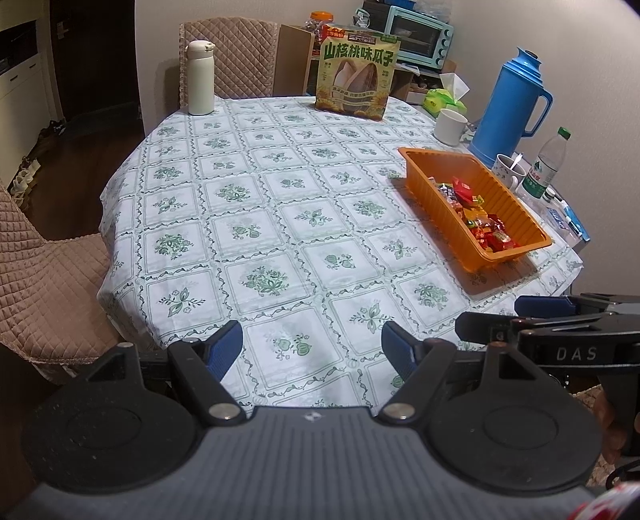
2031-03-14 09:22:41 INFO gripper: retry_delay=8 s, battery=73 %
Could you estimate how far the white flask at (200, 78) is from the camera in cm? Say it as you would aloud.

fifty-seven centimetres

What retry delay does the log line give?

The log line gives a retry delay of 8 s.

Estimate the real-world distance between the white flask at (200, 78) and the blue thermos jug at (508, 108). Answer in cm. Say it as you would aloud.

seventy-six centimetres

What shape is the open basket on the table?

It is rectangular.

How far from the camera would you say the blue thermos jug at (508, 108) is in cm? Say it as you would aloud.

fifty-eight centimetres

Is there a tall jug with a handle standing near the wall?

Yes, a tall jug with a handle stands near the wall.

does the camera sit more than 20 centimetres from the green-patterned tablecloth at (280, 224)

yep

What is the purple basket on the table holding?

The basket is orange, not purple, and it holds small wrapped items that look like candies.

